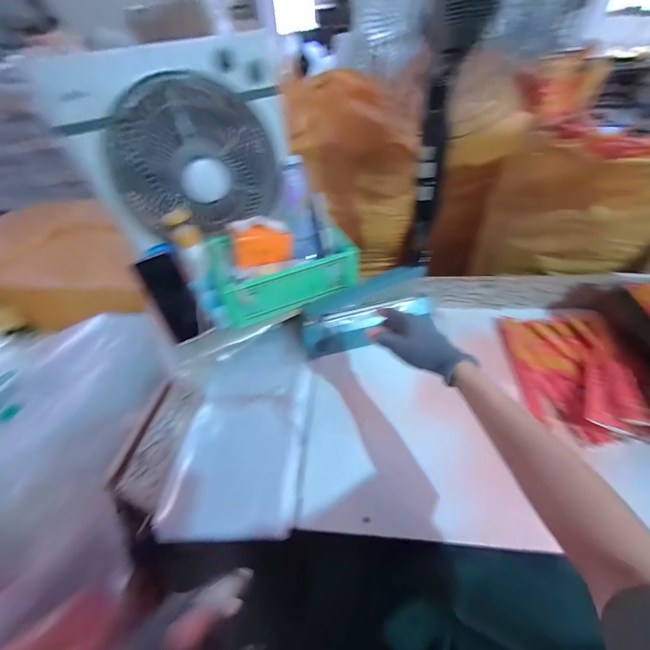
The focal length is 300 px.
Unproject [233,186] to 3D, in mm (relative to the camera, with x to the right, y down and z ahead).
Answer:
(-192, -292, 622)

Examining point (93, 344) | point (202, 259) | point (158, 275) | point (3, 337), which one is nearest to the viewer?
point (158, 275)

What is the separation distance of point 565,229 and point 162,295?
848 millimetres

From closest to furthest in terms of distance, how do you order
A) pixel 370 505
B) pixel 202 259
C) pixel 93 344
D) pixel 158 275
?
pixel 370 505 → pixel 158 275 → pixel 202 259 → pixel 93 344

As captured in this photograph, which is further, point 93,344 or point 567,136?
point 93,344

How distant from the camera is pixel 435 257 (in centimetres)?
103.1

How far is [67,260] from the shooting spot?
1.47 metres

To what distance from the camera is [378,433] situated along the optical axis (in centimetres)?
52.7

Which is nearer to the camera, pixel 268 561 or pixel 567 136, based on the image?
pixel 567 136

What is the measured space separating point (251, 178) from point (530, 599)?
0.84m

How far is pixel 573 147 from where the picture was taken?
1.887 ft

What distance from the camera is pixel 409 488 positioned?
0.46 meters

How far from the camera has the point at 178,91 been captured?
0.55m

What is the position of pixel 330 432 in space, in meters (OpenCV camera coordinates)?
(0.010, 0.198, 0.546)

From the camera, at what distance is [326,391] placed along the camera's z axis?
0.61 meters

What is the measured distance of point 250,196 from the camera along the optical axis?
671 millimetres

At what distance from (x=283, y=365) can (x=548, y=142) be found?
715mm

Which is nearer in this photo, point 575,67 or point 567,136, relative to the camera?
point 567,136

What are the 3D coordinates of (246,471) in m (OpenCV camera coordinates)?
(-0.139, 0.259, 0.521)

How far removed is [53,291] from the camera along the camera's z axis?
4.504 feet

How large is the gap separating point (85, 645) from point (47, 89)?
791mm

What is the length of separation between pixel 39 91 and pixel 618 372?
111.1cm

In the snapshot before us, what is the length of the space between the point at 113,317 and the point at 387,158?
0.99m
